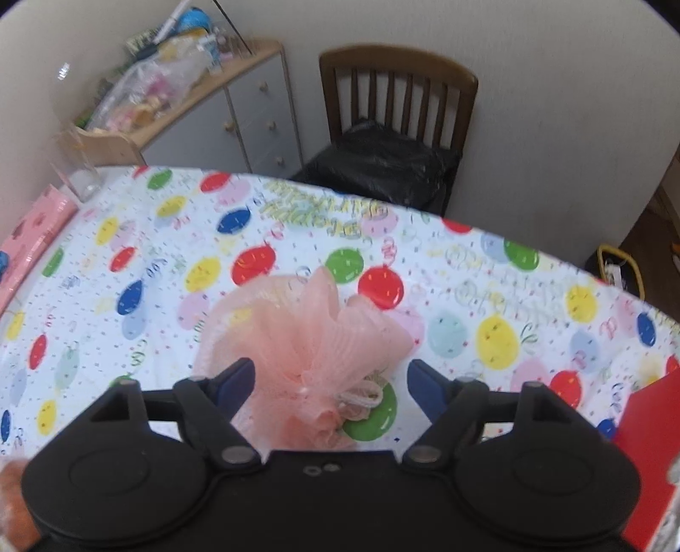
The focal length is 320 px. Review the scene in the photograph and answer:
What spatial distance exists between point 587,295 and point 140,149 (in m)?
0.699

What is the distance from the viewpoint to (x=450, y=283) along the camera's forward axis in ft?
0.901

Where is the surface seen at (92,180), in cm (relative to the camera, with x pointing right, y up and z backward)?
(-43.7, 19.9, -42.3)

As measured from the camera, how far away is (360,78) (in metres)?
0.769

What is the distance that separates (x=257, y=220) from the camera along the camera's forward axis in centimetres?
33.9

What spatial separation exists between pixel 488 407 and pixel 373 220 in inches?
10.35

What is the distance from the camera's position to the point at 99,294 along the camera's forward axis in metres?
0.306

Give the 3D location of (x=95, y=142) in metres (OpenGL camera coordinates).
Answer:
(-0.464, 0.287, -0.435)

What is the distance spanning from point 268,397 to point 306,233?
18.8 cm

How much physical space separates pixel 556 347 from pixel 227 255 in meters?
0.333

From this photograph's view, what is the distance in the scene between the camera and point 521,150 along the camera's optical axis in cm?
76.2

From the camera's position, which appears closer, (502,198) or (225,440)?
(225,440)

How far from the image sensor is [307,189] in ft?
1.183

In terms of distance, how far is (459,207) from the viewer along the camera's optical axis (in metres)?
1.035

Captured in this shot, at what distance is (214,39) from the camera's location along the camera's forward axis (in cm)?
55.2

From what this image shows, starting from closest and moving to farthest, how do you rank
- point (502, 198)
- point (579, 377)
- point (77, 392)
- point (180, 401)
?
point (180, 401) < point (579, 377) < point (77, 392) < point (502, 198)

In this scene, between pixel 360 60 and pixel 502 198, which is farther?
pixel 502 198

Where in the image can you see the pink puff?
(306, 344)
